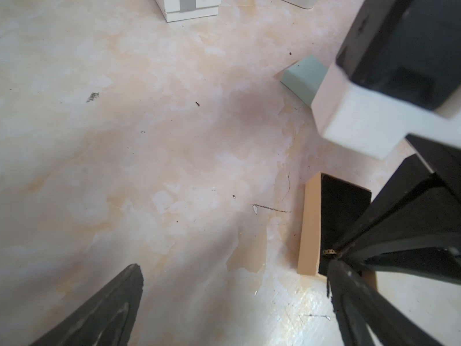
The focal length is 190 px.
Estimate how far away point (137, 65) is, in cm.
20.8
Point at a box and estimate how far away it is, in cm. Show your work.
Pixel: (337, 201)
Edge pixels: (308, 275), (342, 180)
Apparent size = √((342 − 308)² + (275 − 180)²) = 101 px
Actual size ≈ 7.8 cm
Distance from the camera = focal length × actual size / apparent size = 190 × 7.8 / 101 = 14.7 cm
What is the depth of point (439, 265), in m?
0.12
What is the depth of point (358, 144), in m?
0.07
